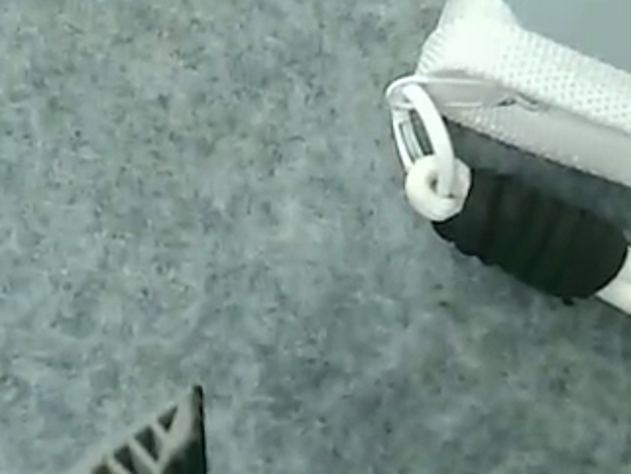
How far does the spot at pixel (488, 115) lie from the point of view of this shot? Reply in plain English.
Looks like 180 mm.
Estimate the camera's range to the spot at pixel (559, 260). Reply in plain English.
I'd estimate 165 mm.
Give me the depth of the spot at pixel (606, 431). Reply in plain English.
The spot at pixel (606, 431) sits about 172 mm away.
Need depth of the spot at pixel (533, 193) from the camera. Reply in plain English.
167 mm, roughly.
